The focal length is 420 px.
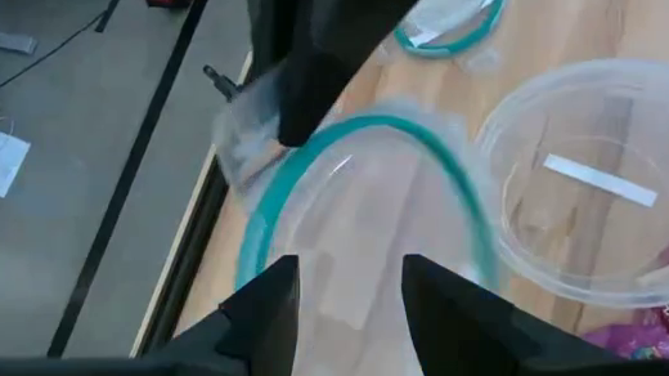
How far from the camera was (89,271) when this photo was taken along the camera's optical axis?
68.78 inches

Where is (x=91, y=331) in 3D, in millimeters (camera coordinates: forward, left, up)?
(1647, 1003, -593)

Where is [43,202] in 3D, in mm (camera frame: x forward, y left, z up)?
(1968, 1432, -72)

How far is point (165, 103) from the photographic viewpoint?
6.468ft

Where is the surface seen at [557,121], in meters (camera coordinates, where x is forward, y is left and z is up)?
(0.354, -0.185, 0.055)

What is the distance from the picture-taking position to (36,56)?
92.75 inches

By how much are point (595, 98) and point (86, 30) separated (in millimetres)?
2691

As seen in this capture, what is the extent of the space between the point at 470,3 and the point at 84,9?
2574mm

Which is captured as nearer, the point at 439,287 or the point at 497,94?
the point at 439,287

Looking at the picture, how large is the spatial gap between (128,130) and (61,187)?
44.8 cm

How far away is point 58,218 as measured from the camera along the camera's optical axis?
6.185 ft

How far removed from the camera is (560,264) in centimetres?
32.9

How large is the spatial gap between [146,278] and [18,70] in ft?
5.510

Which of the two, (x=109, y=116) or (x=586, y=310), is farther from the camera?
(x=109, y=116)

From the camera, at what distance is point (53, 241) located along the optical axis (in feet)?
6.046

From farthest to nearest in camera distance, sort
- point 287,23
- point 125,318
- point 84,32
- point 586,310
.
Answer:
point 84,32
point 125,318
point 586,310
point 287,23

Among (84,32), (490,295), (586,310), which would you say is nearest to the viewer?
(490,295)

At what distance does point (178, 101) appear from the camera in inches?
77.04

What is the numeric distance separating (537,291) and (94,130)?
2186 millimetres

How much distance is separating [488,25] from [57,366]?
1.413 ft

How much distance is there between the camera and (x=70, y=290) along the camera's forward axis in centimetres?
170.6

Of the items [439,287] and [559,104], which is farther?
[559,104]

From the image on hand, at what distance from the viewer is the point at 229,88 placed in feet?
1.525
